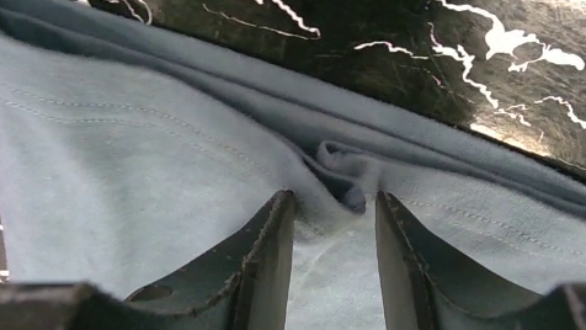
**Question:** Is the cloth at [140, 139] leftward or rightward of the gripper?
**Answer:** left

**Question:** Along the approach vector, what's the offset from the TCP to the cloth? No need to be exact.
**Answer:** around 18 millimetres

